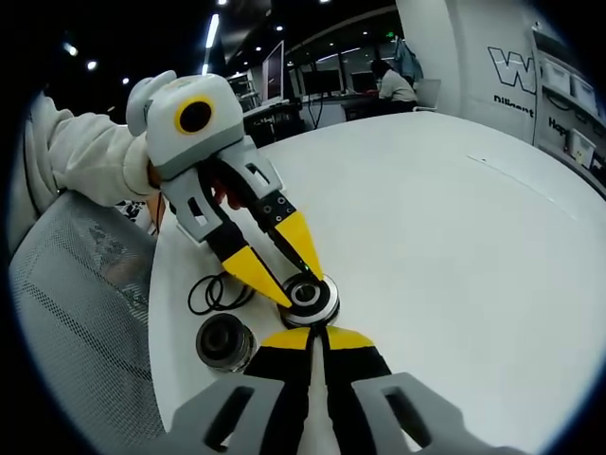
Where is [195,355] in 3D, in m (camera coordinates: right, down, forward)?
(-0.090, 0.095, 0.114)

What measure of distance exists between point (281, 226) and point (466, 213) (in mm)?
199

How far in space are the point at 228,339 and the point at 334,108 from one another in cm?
223.8

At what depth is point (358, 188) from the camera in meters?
0.25

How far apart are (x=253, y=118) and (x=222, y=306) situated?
0.65m

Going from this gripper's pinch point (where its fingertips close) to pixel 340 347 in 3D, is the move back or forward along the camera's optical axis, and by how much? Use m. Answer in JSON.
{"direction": "back", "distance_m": 0.043}

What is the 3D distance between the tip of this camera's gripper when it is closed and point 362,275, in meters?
0.05

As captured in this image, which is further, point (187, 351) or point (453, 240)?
point (453, 240)

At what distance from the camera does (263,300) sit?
0.489 feet

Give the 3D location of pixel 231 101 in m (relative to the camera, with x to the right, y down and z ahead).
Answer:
(-0.056, -0.091, 0.110)

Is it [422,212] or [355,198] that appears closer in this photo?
[422,212]

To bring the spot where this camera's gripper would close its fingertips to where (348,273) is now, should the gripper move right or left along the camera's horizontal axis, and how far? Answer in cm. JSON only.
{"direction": "right", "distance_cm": 2.5}

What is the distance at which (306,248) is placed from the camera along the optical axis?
12.8cm

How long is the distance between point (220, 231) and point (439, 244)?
0.18 meters

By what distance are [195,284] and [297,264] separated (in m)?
0.12

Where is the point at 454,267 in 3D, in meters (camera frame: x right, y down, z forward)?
(0.117, 0.028, 0.132)

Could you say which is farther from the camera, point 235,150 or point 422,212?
point 422,212

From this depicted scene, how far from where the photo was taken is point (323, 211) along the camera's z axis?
22.3cm

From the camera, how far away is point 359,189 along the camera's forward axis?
0.25 metres

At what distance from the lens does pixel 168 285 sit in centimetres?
17.7

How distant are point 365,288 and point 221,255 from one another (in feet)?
0.34

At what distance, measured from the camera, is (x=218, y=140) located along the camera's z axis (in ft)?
0.41

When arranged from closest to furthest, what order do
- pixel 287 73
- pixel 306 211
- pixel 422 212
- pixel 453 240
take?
pixel 453 240 < pixel 422 212 < pixel 306 211 < pixel 287 73

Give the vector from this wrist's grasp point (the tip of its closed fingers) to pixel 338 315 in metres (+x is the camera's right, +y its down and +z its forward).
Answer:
(0.014, -0.006, 0.002)

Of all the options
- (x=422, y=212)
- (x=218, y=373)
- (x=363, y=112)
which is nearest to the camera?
(x=218, y=373)

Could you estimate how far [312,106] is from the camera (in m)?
2.03

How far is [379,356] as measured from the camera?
0.07 metres
